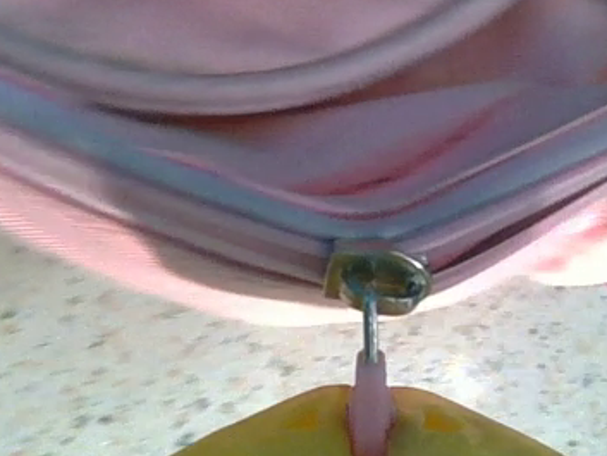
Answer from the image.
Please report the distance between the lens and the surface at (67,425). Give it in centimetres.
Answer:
17.3 centimetres
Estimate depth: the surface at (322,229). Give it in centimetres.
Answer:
9.9 centimetres
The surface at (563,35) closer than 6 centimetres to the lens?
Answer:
no
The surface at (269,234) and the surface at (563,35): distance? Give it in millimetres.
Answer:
76 millimetres
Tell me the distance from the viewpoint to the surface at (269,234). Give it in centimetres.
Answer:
10.1 centimetres
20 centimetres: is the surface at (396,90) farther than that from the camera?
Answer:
no
